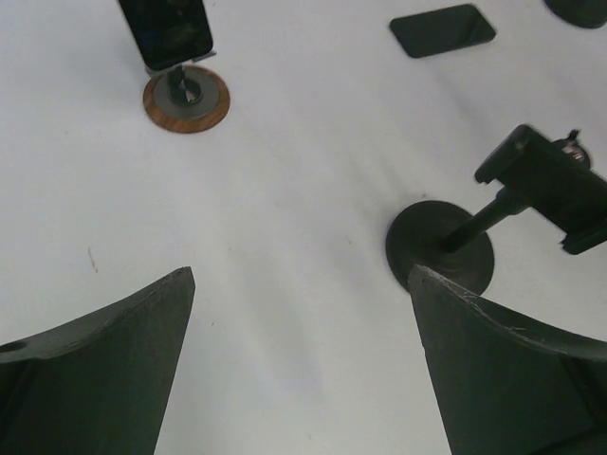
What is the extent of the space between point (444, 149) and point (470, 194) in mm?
63

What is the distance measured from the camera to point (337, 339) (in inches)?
13.05

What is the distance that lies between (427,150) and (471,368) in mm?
370

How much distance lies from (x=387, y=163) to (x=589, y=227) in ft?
0.733

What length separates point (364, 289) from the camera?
35.3 cm

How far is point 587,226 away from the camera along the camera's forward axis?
0.717 feet

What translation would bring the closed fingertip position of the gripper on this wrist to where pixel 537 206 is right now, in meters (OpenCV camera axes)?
(0.143, -0.033, 0.075)

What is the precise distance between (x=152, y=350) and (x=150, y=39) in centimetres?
30.6

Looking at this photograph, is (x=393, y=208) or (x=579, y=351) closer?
(x=579, y=351)

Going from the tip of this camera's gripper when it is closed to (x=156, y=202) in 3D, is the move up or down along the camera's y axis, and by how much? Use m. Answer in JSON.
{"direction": "up", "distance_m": 0.045}

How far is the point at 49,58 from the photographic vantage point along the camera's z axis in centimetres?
40.6

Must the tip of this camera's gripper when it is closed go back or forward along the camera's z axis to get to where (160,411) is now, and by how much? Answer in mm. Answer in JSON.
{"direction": "back", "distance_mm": 33}

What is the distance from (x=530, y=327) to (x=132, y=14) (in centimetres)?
35.4

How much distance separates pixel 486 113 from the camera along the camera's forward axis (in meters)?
0.466

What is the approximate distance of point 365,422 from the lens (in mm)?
308

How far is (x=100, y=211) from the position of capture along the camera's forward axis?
34.6cm

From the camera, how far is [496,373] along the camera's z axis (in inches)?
3.32

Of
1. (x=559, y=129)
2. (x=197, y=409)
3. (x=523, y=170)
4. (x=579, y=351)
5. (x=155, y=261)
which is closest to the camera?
(x=579, y=351)

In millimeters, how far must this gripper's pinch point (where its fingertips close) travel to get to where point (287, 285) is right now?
198

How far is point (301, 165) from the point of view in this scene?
39.7cm

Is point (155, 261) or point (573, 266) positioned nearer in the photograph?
point (155, 261)

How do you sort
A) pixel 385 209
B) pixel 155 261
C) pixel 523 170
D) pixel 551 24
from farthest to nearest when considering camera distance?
pixel 551 24 → pixel 385 209 → pixel 155 261 → pixel 523 170

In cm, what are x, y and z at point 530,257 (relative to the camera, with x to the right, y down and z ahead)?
(24.0, 2.9, 39.4)

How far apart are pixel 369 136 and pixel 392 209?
9.3cm

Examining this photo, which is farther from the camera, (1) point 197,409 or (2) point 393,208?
(2) point 393,208

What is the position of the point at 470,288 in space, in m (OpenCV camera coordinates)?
(0.161, 0.057, 0.361)

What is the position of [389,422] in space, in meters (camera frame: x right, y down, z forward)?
(0.070, 0.162, 0.311)
